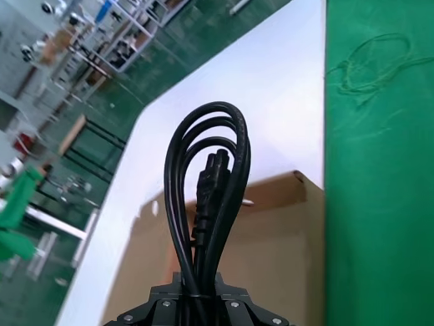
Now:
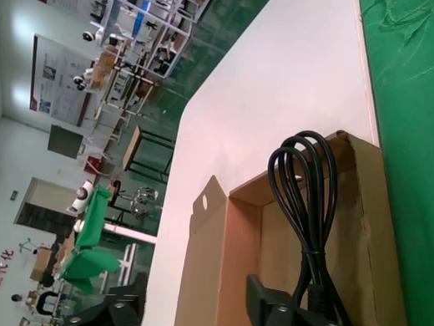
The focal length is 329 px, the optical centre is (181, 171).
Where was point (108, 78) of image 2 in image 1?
[59, 57]
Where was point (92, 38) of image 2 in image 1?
[50, 11]
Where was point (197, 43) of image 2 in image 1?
[158, 46]
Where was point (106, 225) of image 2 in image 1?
[28, 209]
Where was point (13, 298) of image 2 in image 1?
out of view
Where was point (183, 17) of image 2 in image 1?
[149, 18]
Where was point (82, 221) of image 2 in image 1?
[3, 201]
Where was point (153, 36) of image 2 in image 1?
[116, 27]
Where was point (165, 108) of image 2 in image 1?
[113, 102]
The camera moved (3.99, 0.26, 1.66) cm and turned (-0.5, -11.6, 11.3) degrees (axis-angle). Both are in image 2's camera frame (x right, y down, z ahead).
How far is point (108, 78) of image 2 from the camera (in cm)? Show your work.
In image 1: (59, 57)
Lens distortion: small
Without the rotation = (59, 57) rotated by (0.5, 11.6, -11.3) degrees = (111, 79)
Parallax in x = 111 − 108 = 3 px, too small to triangulate
Depth ≈ 534.8 cm
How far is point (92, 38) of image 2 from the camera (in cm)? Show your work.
In image 1: (50, 11)
Lens distortion: small
Without the rotation = (50, 11) rotated by (0.5, 11.6, -11.3) degrees = (95, 39)
Parallax in x = 95 − 92 = 3 px, too small to triangulate
Depth ≈ 519.5 cm
